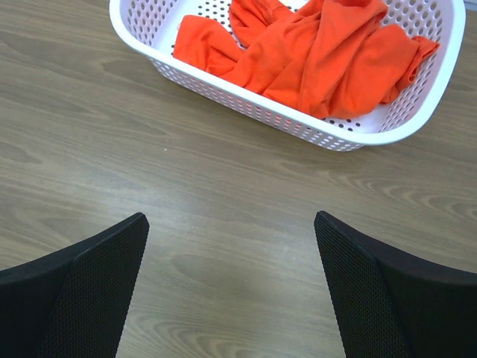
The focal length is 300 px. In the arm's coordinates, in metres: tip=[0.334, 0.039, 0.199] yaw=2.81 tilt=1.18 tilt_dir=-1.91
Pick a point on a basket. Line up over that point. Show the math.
Basket: pixel (146, 24)
Going straight down, the gripper lands at: (235, 250)
Gap right in the picture ≈ -0.108 m
Gap up in the picture ≈ 0.273 m
Picture right, in the arm's axes = (cos(yaw), sin(yaw)) = (cos(2.81), sin(2.81)) = (-0.946, 0.326)
Picture up, in the arm's axes = (-sin(yaw), cos(yaw)) = (-0.326, -0.946)
Move = gap right × picture right + gap up × picture up = -0.108 × (-0.946, 0.326) + 0.273 × (-0.326, -0.946) = (0.013, -0.293) m
Target = tip + move = (0.334, 0.039) + (0.013, -0.293) = (0.347, -0.254) m
Distance to move = √(0.013² + (-0.293)²) = 0.293 m
Lined up before the move (within 0.02 m)? 0.293 ≥ 0.02, so no
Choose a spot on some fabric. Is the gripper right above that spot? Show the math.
Fabric: pixel (325, 60)
Going straight down, the gripper lands at: (235, 250)
Gap right in the picture ≈ 0.096 m
Gap up in the picture ≈ 0.183 m
Picture right, in the arm's axes = (cos(yaw), sin(yaw)) = (cos(2.81), sin(2.81)) = (-0.946, 0.326)
Picture up, in the arm's axes = (-sin(yaw), cos(yaw)) = (-0.326, -0.946)
Move = gap right × picture right + gap up × picture up = 0.096 × (-0.946, 0.326) + 0.183 × (-0.326, -0.946) = (-0.150, -0.142) m
Target = tip + move = (0.334, 0.039) + (-0.150, -0.142) = (0.184, -0.103) m
Distance to move = √((-0.150)² + (-0.142)²) = 0.207 m
Lined up (within 0.02 m)? 0.207 ≥ 0.02, so no
